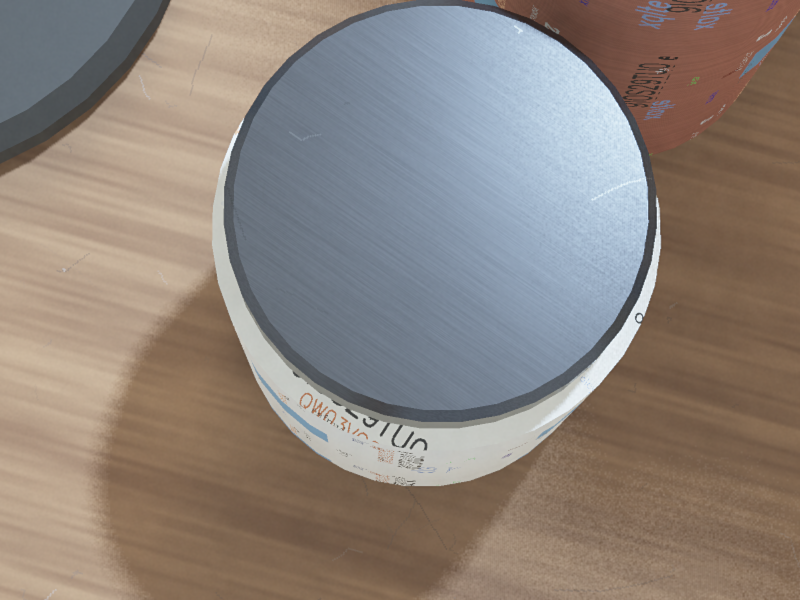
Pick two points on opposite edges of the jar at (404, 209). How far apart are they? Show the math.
Actual size ≈ 8.7 cm
Edges: (272, 77), (589, 393)
Size in the image = √((589 − 272)² + (393 − 77)²) = 448 px
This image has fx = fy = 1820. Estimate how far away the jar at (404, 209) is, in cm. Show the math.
Depth = focal length × actual size / size in the image = 1820 × 8.7 / 448 = 35.3 cm
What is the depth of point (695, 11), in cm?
34.7
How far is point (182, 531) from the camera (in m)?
0.44
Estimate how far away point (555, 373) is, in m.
0.34
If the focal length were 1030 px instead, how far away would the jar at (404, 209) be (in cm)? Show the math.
Depth = focal length × actual size / size in the image = 1030 × 8.7 / 448 = 20.0 cm
